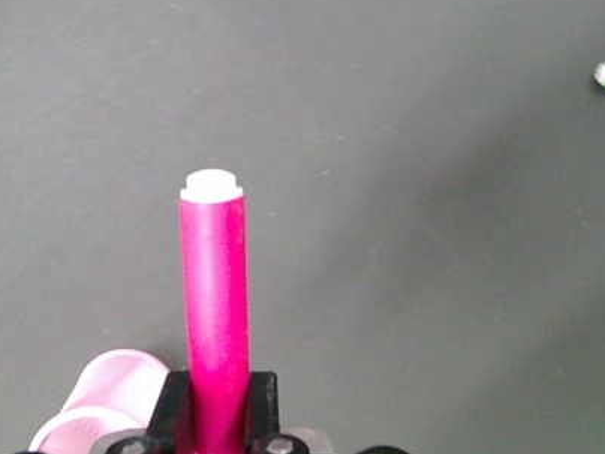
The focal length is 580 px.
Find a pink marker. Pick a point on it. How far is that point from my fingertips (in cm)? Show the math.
Where the fingertips would meet: pixel (222, 431), depth ≈ 16.4 cm
Pink marker: pixel (213, 198), depth ≈ 13.8 cm
Ahead = object depth - fingertip depth = 13.8 - 16.4 = -2.6 cm
Right of the fingertips ≈ -0.1 cm
Down from the fingertips ≈ -6.5 cm
Straight-line distance = √(ahead² + right² + down²) = √((-2.6)² + (-0.1)² + (-6.5)²) = 7.0 cm
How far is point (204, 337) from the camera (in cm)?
14.3
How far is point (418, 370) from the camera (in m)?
0.464
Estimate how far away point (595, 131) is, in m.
0.427
